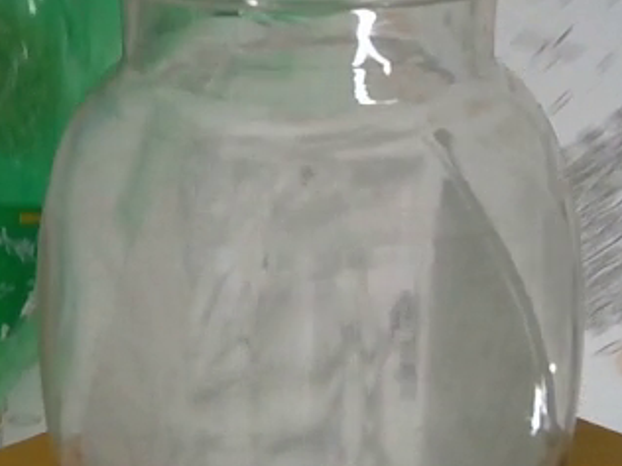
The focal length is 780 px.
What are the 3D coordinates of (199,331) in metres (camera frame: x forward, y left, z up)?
(0.055, 0.008, -0.007)

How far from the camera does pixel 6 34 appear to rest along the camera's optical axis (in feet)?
0.558

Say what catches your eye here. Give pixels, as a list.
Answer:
- clear bottle (308, 268)

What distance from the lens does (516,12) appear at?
23.3 centimetres

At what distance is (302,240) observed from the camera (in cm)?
5.5

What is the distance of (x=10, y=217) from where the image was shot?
16.8 cm

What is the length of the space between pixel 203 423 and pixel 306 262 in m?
0.013

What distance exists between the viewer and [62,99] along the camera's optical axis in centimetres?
18.2

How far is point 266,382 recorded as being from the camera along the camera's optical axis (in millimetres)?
53

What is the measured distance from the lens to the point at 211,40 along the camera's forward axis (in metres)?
0.058

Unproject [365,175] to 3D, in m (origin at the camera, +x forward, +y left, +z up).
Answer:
(0.057, -0.004, 0.004)

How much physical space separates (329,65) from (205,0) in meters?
0.010

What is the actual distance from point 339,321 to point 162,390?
0.013 meters

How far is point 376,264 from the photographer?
2.20 inches
